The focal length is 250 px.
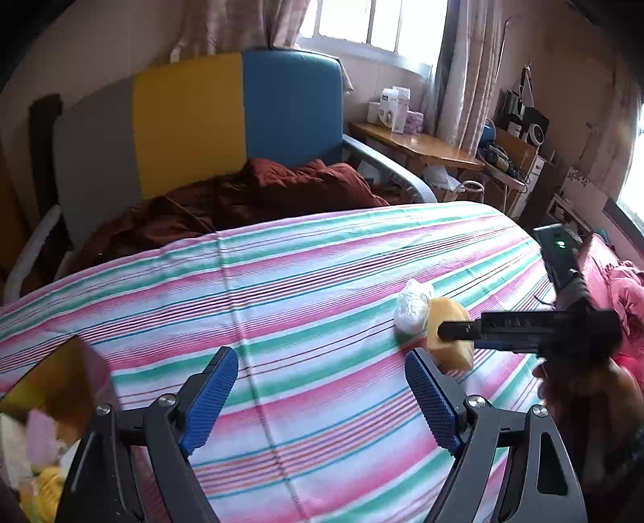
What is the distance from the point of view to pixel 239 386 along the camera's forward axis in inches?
8.16

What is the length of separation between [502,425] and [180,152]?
0.906 metres

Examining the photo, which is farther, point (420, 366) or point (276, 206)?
point (276, 206)

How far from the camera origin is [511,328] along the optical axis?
139mm

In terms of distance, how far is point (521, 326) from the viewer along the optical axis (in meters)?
0.132

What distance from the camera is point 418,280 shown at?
338mm

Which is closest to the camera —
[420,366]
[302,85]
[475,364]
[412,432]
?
[420,366]

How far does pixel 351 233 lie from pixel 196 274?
0.803 feet

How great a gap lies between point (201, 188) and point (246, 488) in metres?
0.757

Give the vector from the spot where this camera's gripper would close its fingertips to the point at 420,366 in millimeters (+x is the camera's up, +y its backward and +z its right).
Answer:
(-3, 32, 45)

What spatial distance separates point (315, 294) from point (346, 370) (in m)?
0.102

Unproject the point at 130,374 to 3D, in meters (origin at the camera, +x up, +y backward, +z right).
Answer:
(-0.098, -0.190, -0.200)

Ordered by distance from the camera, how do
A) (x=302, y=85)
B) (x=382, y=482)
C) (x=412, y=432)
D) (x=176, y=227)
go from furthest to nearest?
(x=302, y=85)
(x=176, y=227)
(x=412, y=432)
(x=382, y=482)

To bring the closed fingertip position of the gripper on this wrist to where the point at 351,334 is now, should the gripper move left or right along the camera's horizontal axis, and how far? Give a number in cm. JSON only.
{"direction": "right", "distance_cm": 3.5}

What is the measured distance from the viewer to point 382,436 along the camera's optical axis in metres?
0.187

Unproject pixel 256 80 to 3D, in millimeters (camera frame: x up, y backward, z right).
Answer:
(673, -604, -212)

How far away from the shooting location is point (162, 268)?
297mm

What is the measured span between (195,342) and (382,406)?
0.653ft

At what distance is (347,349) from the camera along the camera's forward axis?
0.823 feet

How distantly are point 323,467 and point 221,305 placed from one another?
20.2 centimetres

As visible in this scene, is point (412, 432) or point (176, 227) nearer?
point (412, 432)

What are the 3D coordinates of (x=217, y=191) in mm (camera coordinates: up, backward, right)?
(257, -632, -294)

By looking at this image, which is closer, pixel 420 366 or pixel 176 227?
pixel 420 366

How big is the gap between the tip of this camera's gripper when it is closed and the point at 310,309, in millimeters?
152

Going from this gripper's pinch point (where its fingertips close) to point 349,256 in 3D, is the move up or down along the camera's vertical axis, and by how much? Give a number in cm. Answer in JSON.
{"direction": "up", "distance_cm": 7.0}

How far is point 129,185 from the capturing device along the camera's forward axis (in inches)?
23.75

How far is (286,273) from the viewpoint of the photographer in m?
0.316
